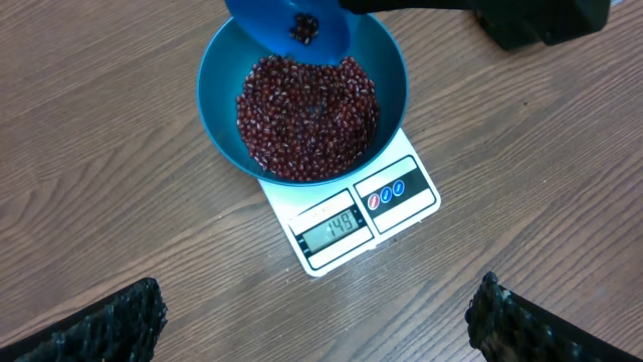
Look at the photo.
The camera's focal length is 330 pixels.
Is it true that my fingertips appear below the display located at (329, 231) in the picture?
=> yes
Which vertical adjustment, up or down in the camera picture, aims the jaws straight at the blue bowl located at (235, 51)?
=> up
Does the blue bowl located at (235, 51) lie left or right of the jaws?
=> left
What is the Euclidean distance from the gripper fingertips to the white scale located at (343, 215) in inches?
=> 8.9
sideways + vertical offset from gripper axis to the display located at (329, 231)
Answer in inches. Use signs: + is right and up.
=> [0.3, -4.4]
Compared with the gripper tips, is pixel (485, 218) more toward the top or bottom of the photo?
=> top
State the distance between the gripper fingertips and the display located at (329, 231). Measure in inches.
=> 8.8
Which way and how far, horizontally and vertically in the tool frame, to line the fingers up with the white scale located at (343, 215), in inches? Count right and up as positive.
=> [0.8, -3.9]
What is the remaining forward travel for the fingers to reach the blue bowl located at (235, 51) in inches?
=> 9.5
